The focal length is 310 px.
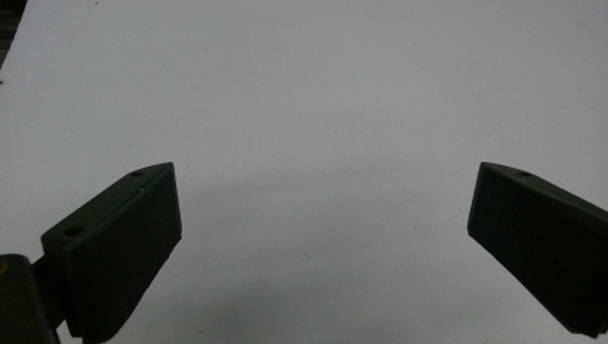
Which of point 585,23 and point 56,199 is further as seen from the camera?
point 585,23

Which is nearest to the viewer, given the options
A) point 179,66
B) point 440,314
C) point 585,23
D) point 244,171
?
point 440,314

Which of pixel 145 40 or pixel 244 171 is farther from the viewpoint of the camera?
pixel 145 40

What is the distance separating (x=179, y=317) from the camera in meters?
0.119

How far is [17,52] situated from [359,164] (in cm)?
20.9

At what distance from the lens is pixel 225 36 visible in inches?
8.02

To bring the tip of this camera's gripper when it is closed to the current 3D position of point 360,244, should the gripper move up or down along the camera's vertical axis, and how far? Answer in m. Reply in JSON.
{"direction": "down", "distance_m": 0.027}

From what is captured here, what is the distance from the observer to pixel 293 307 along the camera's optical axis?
0.411 ft

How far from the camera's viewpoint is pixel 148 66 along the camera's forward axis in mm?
184

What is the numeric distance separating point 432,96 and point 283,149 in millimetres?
103

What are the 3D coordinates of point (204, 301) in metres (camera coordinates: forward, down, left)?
(0.123, 0.052, 0.039)

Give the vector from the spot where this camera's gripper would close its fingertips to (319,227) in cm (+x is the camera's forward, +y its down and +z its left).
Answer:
(3.1, 1.9, 0.3)

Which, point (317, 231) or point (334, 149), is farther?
point (334, 149)

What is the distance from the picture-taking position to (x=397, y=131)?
178 mm

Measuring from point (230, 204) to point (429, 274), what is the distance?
0.314 feet

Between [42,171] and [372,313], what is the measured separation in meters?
0.163

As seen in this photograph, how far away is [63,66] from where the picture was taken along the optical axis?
0.585 ft

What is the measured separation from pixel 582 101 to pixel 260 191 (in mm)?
220

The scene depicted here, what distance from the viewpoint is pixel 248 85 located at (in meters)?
0.184

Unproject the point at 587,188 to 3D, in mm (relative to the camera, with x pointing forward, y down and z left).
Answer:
(169, 9, -156)

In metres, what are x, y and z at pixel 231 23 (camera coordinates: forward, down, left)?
(0.211, -0.101, 0.048)

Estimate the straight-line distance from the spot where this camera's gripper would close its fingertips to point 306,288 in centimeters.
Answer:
4.7

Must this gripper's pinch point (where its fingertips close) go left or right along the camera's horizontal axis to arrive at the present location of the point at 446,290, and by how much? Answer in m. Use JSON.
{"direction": "right", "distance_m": 0.052}

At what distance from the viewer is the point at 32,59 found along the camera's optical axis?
0.180 meters

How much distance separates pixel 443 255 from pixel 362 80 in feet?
0.371

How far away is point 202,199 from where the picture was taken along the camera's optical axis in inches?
5.73

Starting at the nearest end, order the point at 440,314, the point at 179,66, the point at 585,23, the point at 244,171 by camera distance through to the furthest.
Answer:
the point at 440,314 → the point at 244,171 → the point at 179,66 → the point at 585,23
